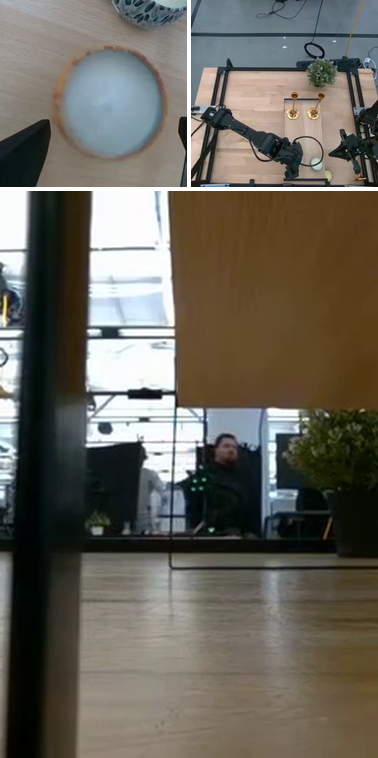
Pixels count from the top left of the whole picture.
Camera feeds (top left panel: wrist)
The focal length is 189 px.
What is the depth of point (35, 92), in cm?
11.9
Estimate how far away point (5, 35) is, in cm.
11.6
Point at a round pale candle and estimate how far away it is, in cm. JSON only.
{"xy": [108, 103], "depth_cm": 12.9}
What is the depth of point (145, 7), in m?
0.11
